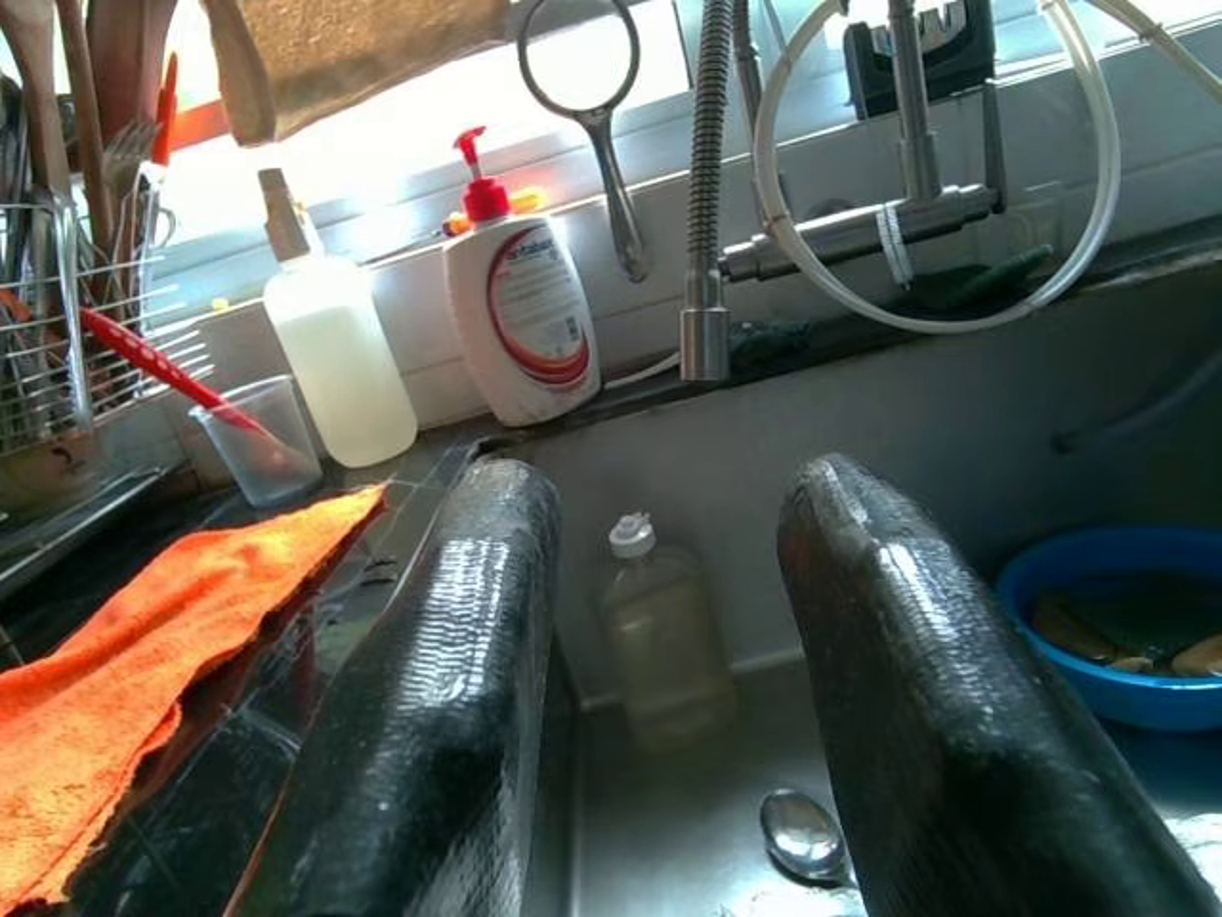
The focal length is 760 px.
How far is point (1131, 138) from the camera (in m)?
0.512
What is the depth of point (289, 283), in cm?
50.4
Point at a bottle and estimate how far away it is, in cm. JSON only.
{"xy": [659, 621], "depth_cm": 49.7}
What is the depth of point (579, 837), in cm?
47.2
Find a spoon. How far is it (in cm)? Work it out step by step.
Pixel: (802, 831)
Edges: (803, 793), (803, 883)
Size in pixels = 883 - 793 = 90 px
Actual size ≈ 5.4 cm
Depth = focal length * actual size / size in pixels = 760 * 5.4 / 90 = 45.6 cm
